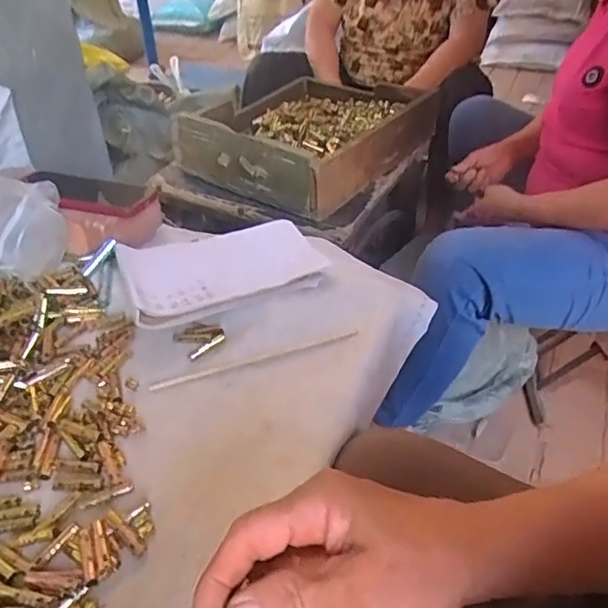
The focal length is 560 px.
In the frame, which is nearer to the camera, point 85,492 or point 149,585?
point 149,585

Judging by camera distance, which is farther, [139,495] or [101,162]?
[101,162]

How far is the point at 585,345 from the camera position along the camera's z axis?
118.5cm

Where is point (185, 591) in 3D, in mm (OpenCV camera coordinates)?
(-75, 183, 357)

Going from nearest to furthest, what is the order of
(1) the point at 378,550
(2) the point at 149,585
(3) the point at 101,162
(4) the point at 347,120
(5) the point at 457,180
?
(1) the point at 378,550, (2) the point at 149,585, (3) the point at 101,162, (5) the point at 457,180, (4) the point at 347,120

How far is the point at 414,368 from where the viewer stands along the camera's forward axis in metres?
0.836

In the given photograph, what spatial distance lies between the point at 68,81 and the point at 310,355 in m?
0.603

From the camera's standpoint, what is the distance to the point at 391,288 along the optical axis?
2.016 ft

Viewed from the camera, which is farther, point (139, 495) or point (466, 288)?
point (466, 288)

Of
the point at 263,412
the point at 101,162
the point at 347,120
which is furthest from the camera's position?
the point at 347,120

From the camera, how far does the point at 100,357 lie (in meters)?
0.539

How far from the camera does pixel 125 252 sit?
612 millimetres

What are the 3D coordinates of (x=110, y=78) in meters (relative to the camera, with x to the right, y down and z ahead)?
(-0.446, -0.519, 1.291)

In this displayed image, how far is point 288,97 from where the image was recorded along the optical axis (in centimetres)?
130.0

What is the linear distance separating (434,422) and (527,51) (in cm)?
210.9

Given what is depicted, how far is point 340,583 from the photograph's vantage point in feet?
0.789

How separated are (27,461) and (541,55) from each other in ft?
9.079

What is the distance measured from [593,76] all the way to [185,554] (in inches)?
31.12

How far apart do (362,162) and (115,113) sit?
2.265 ft

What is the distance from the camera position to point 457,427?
3.620 ft

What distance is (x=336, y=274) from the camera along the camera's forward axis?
580 mm

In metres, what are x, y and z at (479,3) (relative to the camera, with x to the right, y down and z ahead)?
(0.386, -0.661, 1.234)

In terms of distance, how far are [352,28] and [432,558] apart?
1.415m
